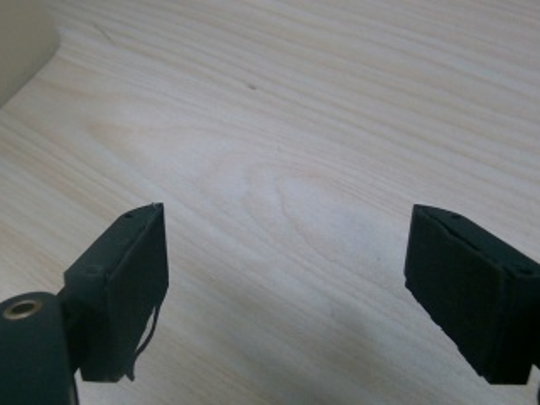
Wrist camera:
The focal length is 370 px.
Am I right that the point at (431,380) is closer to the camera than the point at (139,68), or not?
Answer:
Yes.
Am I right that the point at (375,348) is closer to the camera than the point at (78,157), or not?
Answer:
Yes.
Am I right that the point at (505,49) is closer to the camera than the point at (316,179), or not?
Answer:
No.
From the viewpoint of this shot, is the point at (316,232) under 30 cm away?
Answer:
Yes.
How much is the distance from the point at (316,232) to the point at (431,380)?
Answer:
5.9 cm.
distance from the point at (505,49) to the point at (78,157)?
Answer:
21.5 cm.
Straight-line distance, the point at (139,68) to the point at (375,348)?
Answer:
16.1 cm.
